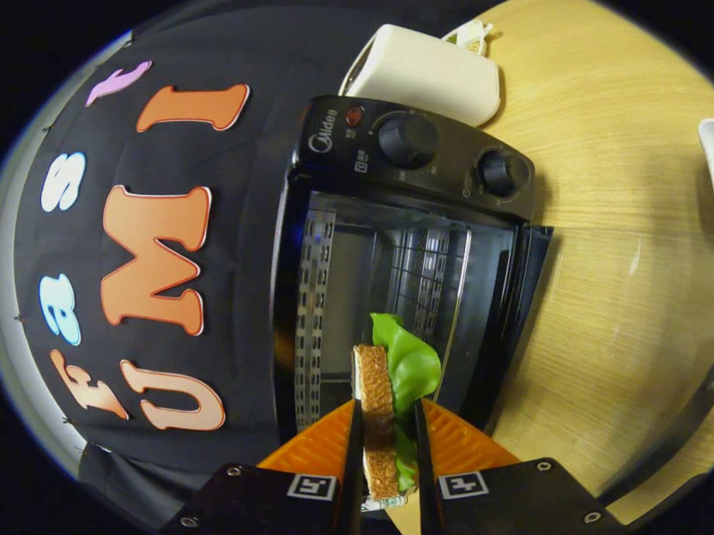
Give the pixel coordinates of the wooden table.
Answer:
(634,294)

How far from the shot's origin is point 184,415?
2.016 ft

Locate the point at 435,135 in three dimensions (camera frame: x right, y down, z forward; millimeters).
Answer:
(39, -82, 130)

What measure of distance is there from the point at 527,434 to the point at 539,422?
0.020m

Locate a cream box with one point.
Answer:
[427, 71]

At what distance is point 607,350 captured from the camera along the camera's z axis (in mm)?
122

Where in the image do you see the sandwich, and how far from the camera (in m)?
[386,397], 0.127 m

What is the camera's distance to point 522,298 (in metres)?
0.179

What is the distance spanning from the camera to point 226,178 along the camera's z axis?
54.9 cm

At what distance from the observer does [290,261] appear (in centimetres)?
14.1

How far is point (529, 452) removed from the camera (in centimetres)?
15.1

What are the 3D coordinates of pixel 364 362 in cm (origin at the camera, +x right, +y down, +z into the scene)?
(0.3, 5.8, 14.2)

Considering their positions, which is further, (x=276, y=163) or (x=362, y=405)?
(x=276, y=163)

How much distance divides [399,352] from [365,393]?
3.1cm

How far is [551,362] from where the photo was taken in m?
0.167

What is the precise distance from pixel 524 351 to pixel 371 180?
196mm

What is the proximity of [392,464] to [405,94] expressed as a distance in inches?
12.86

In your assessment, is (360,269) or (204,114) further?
(204,114)

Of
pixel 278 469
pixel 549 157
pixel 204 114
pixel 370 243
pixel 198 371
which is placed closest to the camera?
pixel 278 469

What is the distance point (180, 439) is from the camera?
0.621 meters

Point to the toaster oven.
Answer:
(411,225)
